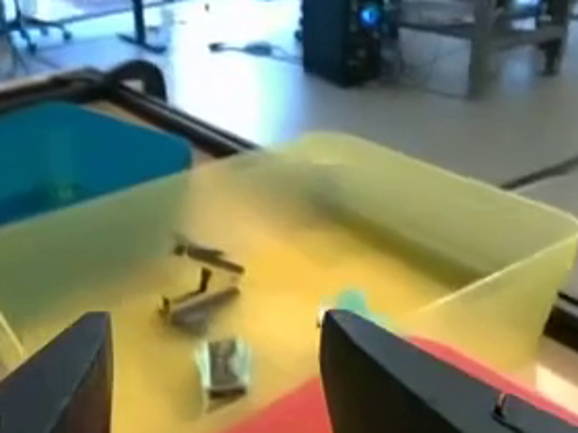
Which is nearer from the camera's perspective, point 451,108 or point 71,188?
point 71,188

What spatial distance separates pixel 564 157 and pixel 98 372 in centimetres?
293.3

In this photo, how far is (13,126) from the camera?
20.59 inches

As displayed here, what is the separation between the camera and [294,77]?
3.914 meters

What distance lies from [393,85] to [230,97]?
86.0 centimetres

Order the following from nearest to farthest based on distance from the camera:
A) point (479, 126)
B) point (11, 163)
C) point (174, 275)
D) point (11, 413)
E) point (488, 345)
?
point (11, 413), point (488, 345), point (174, 275), point (11, 163), point (479, 126)

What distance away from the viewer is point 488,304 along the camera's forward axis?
0.978 feet

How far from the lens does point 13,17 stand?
171.52 inches

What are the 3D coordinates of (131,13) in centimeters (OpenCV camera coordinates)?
(-115.1, -147.9, 480.8)

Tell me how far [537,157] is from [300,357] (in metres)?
2.660

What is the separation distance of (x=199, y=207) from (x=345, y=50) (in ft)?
11.066

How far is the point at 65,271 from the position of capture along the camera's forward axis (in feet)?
1.187

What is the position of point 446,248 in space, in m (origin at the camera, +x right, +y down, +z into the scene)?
(0.088, 0.019, 0.406)

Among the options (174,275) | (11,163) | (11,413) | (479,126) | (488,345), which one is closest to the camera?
(11,413)

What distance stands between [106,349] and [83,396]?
15mm

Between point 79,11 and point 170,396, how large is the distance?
4.801m

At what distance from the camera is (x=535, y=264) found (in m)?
0.310

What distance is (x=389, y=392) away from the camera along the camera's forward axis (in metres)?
0.083

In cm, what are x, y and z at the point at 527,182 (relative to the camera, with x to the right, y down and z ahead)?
(85.5, -12.2, 266.0)

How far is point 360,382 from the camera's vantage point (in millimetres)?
91

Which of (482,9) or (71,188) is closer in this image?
(71,188)

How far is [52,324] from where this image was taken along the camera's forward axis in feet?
1.194

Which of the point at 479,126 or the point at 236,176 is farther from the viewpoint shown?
the point at 479,126
